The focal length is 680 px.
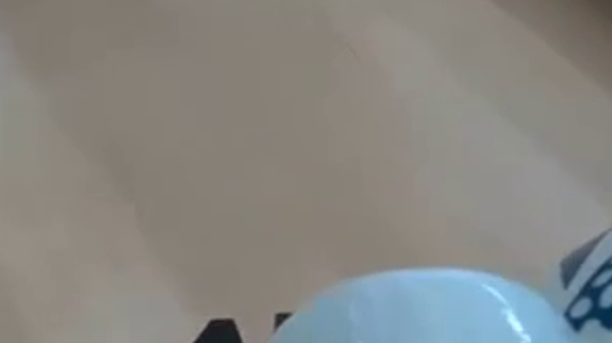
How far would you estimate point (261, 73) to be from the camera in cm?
27.3

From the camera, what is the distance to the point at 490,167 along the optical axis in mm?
264

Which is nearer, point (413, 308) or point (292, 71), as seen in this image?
point (413, 308)

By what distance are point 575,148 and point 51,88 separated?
199 millimetres

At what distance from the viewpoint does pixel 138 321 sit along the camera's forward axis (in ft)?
0.65

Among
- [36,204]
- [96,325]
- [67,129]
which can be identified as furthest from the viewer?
[67,129]

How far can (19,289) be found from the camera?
196 mm

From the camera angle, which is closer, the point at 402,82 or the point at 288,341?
the point at 288,341

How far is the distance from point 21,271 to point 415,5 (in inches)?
8.04

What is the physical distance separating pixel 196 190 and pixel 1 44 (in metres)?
0.10

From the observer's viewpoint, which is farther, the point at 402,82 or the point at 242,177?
the point at 402,82

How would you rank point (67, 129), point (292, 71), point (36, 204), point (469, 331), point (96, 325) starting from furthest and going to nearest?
point (292, 71) > point (67, 129) > point (36, 204) > point (96, 325) > point (469, 331)

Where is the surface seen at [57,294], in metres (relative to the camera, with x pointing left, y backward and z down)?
(0.077, -0.198, 0.038)

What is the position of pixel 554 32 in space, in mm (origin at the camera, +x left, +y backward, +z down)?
(-103, -320, -58)

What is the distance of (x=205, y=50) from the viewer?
0.28m

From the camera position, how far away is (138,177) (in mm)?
231

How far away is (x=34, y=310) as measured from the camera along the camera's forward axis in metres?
0.19

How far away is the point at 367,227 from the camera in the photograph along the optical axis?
0.24 m

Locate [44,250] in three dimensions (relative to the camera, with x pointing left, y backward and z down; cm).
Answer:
(8.4, -20.7, 2.5)

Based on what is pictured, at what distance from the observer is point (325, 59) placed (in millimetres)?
285

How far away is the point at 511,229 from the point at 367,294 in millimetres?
173

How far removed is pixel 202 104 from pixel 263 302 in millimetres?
85

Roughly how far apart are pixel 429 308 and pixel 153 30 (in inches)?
8.73
